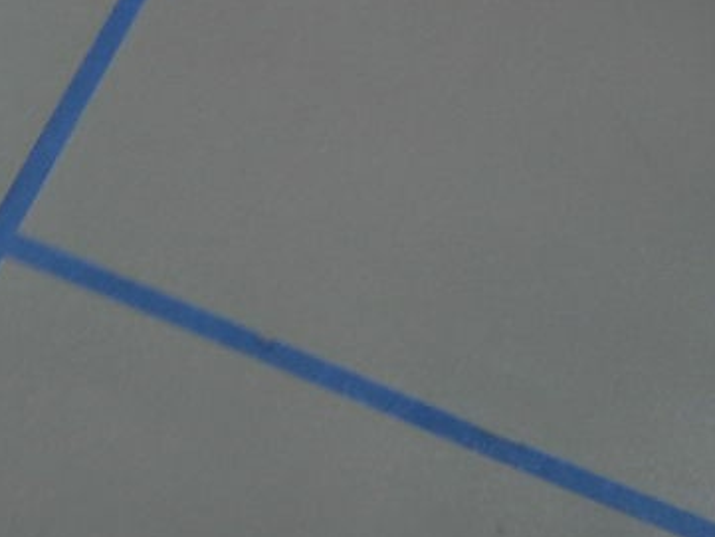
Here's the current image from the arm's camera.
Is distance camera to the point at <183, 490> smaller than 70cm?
yep
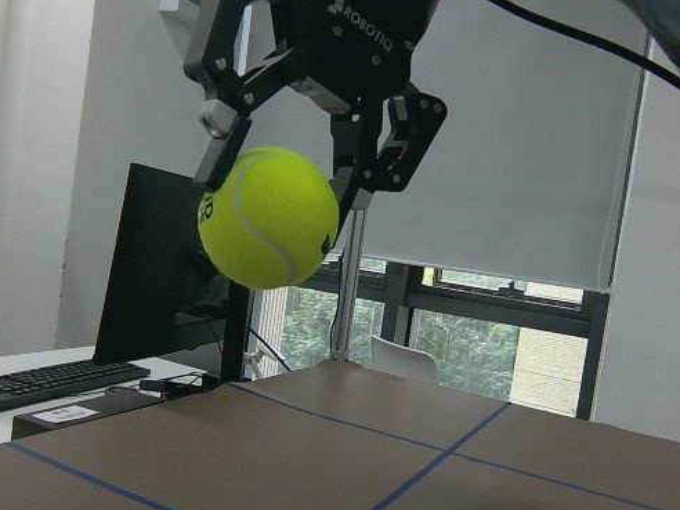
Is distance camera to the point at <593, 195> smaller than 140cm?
nope
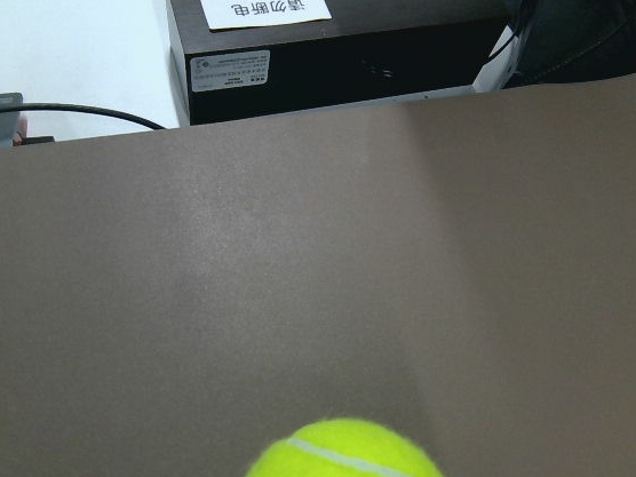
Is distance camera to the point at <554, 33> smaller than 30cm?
nope
